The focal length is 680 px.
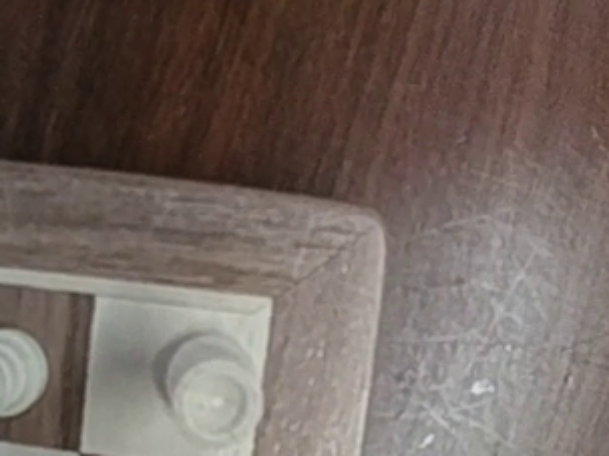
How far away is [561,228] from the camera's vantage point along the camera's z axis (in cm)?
16.5

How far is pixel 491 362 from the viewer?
159mm

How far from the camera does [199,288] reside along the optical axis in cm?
12.5

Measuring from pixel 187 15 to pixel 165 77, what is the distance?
17mm

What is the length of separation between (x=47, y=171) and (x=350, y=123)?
71 mm

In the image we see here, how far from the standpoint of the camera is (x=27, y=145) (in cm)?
14.6

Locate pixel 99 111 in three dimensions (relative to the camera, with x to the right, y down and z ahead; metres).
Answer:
(-0.046, -0.028, 0.149)

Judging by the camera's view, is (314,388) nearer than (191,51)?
Yes

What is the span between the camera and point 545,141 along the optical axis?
167 millimetres

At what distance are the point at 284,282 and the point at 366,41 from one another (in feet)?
0.22

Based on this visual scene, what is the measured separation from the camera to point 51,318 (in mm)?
119

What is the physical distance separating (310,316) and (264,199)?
0.02 metres

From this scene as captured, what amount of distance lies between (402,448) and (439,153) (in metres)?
0.07

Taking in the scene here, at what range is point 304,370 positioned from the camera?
0.13 meters

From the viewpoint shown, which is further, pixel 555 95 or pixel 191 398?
pixel 555 95

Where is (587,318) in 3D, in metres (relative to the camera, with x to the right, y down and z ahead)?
(0.074, 0.021, 0.165)

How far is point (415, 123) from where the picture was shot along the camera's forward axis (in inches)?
6.35

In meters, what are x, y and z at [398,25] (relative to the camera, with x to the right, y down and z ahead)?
(0.024, -0.050, 0.163)

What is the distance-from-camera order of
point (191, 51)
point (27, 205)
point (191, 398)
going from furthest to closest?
point (191, 51) → point (27, 205) → point (191, 398)

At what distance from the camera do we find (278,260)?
0.419ft

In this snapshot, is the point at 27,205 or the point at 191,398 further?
the point at 27,205

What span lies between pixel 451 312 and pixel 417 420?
27 millimetres

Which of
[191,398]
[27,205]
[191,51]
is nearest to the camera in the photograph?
[191,398]
